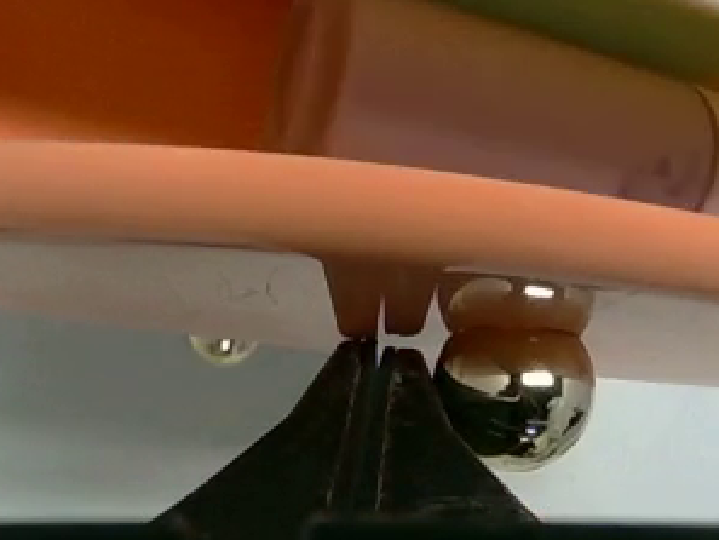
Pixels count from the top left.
further back: the round metal knob at pixel (514,391) or the open orange drawer at pixel (22,216)	The round metal knob
Distance (the rose-gold tube at pixel (553,117), the spot at pixel (555,214))	4.3 centimeters
camera-to-rose-gold tube at pixel (553,117) distance	13.3 centimeters
larger camera distance the spot at pixel (66,185) or the spot at pixel (623,177)	The spot at pixel (623,177)
further back: the spot at pixel (378,369) or the spot at pixel (555,214)	The spot at pixel (378,369)
